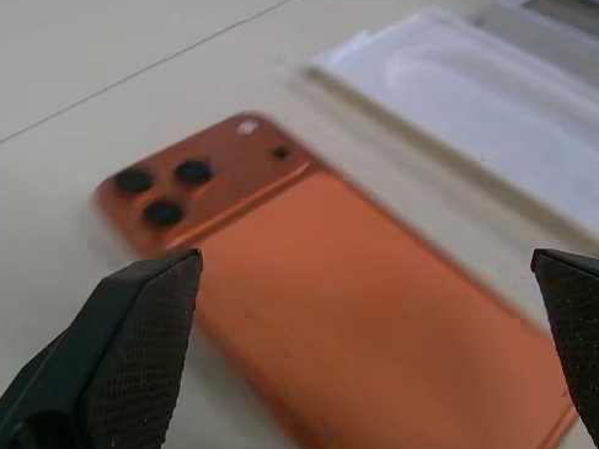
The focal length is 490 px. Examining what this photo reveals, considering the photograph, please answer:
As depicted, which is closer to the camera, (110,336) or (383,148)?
(110,336)

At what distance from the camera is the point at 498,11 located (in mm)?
274

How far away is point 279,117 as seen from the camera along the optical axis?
219mm

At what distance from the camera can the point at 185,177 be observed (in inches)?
6.97

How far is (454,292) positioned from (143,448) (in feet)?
0.34

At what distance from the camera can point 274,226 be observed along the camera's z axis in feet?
0.55

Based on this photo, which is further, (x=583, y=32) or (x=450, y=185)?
(x=583, y=32)

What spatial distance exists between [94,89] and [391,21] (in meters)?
0.16

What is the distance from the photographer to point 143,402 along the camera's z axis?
0.07 metres

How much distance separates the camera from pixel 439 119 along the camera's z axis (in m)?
0.22

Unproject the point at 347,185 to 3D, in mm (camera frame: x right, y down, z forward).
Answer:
(18, -15, 178)

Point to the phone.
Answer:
(336, 345)

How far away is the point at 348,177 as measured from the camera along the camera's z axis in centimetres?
19.8

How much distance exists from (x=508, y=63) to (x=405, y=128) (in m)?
0.08

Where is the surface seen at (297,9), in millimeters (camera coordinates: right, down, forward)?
(-1, -125, 279)

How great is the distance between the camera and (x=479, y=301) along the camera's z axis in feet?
0.46

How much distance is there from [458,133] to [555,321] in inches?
5.37

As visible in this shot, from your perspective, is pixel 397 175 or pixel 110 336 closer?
pixel 110 336
